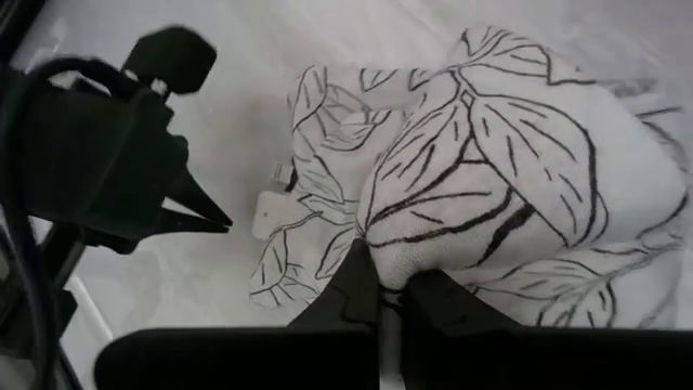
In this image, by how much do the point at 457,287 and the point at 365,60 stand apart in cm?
18.0

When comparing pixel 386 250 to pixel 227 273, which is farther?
pixel 227 273

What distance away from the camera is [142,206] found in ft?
0.468

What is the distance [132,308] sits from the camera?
299 mm

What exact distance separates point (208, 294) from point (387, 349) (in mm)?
219

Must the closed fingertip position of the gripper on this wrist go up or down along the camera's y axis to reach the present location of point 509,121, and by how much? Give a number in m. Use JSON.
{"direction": "up", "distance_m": 0.039}

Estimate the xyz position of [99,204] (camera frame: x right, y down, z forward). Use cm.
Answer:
(-9.4, 0.3, 13.0)

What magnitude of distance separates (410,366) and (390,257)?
0.024 metres

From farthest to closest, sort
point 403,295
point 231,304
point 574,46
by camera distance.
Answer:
point 231,304 > point 574,46 > point 403,295

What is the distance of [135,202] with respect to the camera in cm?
14.0

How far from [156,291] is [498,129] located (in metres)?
0.295

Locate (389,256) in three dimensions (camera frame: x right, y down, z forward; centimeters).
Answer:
(1.0, 1.4, 8.3)

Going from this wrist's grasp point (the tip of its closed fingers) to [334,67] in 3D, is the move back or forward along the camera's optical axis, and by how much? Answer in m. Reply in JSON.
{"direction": "forward", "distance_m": 0.112}

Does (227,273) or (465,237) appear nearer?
(465,237)

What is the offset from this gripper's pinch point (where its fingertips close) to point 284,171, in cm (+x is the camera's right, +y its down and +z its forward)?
(-5.5, -3.6, 13.3)

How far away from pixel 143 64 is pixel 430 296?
0.528 ft

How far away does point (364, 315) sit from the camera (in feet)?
0.200

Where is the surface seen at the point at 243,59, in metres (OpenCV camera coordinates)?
(-0.078, -0.102, 0.258)

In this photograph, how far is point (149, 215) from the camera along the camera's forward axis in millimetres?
146

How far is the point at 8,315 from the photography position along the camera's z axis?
141mm

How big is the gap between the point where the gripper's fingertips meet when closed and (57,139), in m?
0.120

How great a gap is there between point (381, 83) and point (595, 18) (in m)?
0.114

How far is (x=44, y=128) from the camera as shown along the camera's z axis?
120 mm

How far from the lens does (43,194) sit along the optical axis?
12.4 centimetres

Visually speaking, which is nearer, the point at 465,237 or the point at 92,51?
the point at 465,237

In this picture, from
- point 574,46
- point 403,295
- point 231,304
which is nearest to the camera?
point 403,295

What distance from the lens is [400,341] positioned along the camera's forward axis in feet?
0.273
